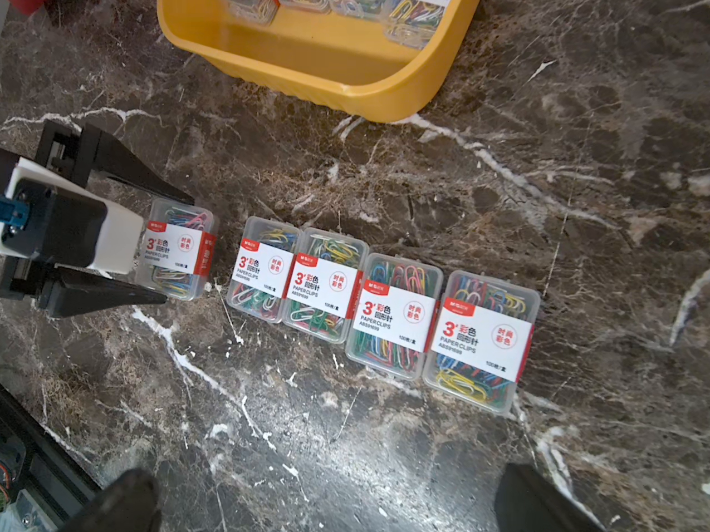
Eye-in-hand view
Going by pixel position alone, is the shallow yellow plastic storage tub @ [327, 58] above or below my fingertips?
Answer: above
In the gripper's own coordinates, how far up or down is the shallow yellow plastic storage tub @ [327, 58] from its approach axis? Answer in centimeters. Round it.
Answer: up: 10
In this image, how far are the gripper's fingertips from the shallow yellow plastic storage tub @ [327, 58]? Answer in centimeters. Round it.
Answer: 30
